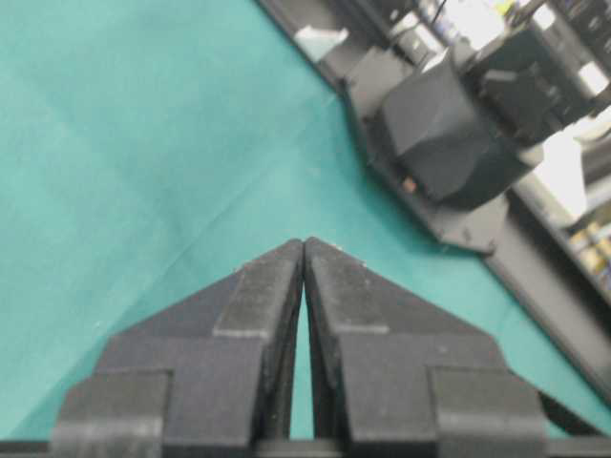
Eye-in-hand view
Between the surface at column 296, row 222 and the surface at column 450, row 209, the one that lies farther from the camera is the surface at column 450, row 209.
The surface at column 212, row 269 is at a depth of 329 millimeters.
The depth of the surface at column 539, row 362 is 548 millimeters.
